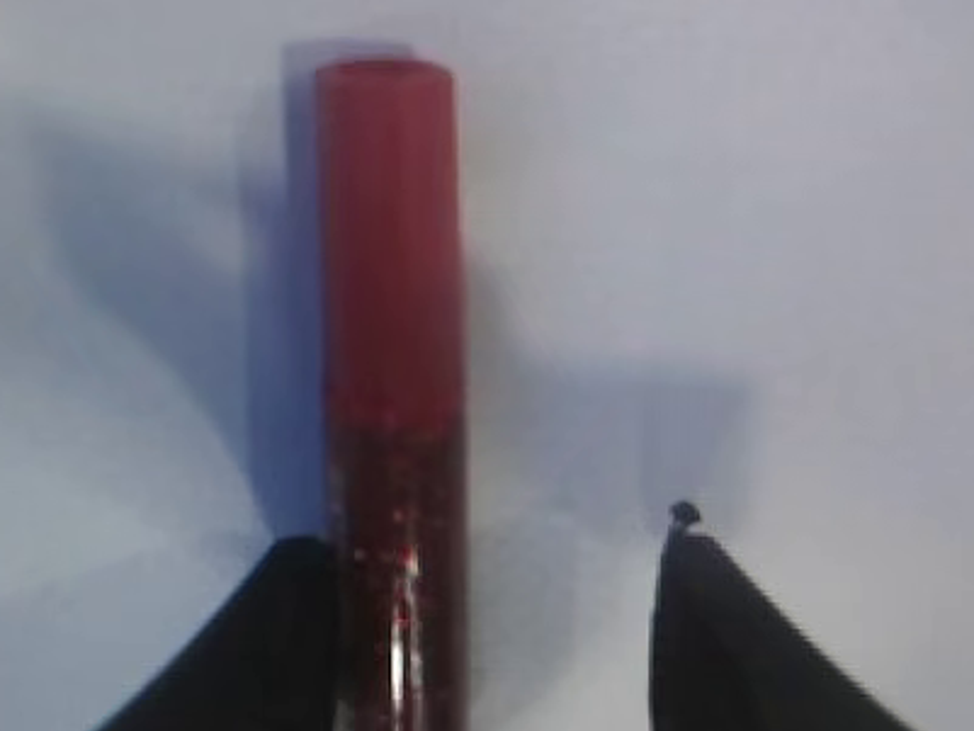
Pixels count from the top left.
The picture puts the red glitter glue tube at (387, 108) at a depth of ten centimetres.
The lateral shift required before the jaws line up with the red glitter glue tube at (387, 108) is one centimetre left.
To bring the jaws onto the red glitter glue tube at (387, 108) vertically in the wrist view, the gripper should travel five centimetres up.
